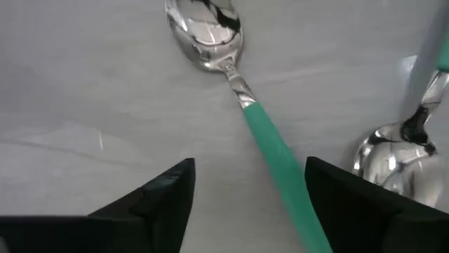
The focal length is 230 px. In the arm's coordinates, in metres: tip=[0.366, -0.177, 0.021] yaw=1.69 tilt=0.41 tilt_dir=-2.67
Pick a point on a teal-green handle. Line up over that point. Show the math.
Teal-green handle: at (283, 162)
Going straight down, the gripper lands at: (249, 163)
Offset right in the image ≈ 0.018 m
Offset up in the image ≈ 0.002 m
Image right, in the arm's axes = (cos(yaw), sin(yaw)) = (cos(1.69), sin(1.69)) = (-0.119, 0.993)
Image up, in the arm's axes = (-sin(yaw), cos(yaw)) = (-0.993, -0.119)
Move = offset right × image right + offset up × image up = 0.018 × (-0.119, 0.993) + 0.002 × (-0.993, -0.119) = (-0.004, 0.018) m
Target = tip + move = (0.366, -0.177) + (-0.004, 0.018) = (0.362, -0.159) m
Distance to move = √((-0.004)² + 0.018²) = 0.018 m
Lined up already (within 0.02 m)? 0.018 < 0.02, so yes
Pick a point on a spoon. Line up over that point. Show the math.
Spoon: at (203, 20)
Going straight down, the gripper lands at: (249, 163)
Offset right in the image ≈ -0.026 m
Offset up in the image ≈ 0.085 m
Image right, in the arm's axes = (cos(yaw), sin(yaw)) = (cos(1.69), sin(1.69)) = (-0.119, 0.993)
Image up, in the arm's axes = (-sin(yaw), cos(yaw)) = (-0.993, -0.119)
Move = offset right × image right + offset up × image up = -0.026 × (-0.119, 0.993) + 0.085 × (-0.993, -0.119) = (-0.081, -0.036) m
Target = tip + move = (0.366, -0.177) + (-0.081, -0.036) = (0.285, -0.213) m
Distance to move = √((-0.081)² + (-0.036)²) = 0.089 m
Lined up already (within 0.02 m)? 0.089 ≥ 0.02, so no
